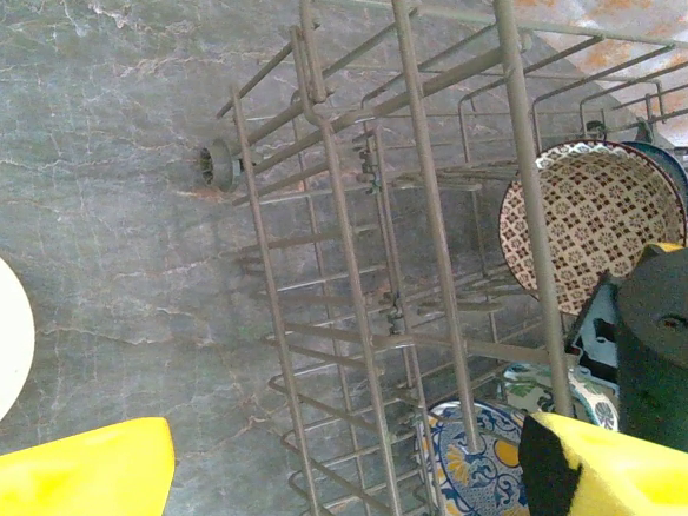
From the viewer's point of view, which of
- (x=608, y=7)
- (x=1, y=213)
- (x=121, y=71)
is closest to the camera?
(x=1, y=213)

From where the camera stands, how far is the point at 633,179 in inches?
11.98

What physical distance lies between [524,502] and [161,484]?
34.8cm

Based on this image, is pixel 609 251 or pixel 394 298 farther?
pixel 394 298

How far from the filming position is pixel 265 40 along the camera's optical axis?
0.355 m

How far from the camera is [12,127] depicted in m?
0.263

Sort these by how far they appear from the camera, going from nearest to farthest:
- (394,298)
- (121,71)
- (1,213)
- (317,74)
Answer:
(317,74) → (1,213) → (121,71) → (394,298)

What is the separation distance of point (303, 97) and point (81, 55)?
18.4 cm

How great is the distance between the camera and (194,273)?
314 millimetres

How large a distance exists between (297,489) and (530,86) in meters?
0.489

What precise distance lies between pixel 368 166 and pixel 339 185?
22.1 centimetres

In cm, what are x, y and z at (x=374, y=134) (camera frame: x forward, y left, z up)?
(40.5, -2.6, 10.7)

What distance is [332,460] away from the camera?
0.361m

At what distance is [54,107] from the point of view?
0.275 metres

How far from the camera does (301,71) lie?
189 mm

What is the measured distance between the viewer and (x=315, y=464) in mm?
337

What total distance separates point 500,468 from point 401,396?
97mm

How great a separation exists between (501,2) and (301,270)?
0.259 m

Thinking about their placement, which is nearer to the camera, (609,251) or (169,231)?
(169,231)

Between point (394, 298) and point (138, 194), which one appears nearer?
point (138, 194)

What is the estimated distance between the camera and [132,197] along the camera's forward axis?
0.970ft

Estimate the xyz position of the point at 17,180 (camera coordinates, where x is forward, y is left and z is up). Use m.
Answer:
(0.262, 0.188, 0.044)

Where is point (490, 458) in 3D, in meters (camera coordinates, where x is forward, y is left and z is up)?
(0.379, -0.121, -0.166)
